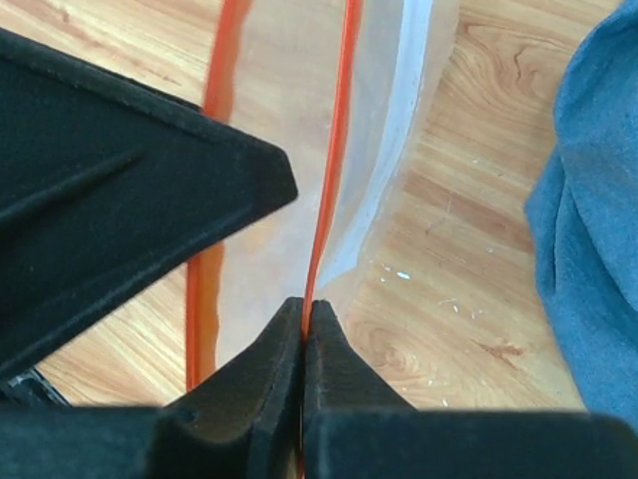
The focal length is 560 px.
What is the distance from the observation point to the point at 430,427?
0.033m

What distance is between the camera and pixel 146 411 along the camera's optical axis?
0.112 feet

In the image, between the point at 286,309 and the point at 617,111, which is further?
the point at 617,111

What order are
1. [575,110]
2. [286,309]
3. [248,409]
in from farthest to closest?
[575,110] > [286,309] > [248,409]

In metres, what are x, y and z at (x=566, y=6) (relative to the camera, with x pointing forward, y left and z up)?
(0.346, -0.155, 0.146)

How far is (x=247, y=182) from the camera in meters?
0.118

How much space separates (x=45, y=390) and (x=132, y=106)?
405mm

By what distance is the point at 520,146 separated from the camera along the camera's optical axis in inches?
13.29

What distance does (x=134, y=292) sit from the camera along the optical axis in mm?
109

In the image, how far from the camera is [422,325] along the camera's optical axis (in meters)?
0.337

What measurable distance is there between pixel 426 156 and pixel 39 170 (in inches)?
11.45

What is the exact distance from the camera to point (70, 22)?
1.713 feet

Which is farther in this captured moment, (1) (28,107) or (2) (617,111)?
(2) (617,111)

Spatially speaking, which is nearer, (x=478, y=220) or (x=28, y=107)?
(x=28, y=107)

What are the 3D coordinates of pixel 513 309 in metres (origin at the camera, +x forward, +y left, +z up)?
(0.319, -0.111, -0.040)

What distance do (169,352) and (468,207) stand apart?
0.229 meters

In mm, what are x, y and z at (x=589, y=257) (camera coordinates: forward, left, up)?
(278, -136, -9)

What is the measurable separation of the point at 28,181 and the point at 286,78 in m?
0.336

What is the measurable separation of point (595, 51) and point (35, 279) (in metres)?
0.236

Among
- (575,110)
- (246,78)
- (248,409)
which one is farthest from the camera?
(246,78)

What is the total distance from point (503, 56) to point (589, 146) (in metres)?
0.153

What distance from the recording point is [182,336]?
39.9cm

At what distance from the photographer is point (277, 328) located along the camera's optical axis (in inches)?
4.72
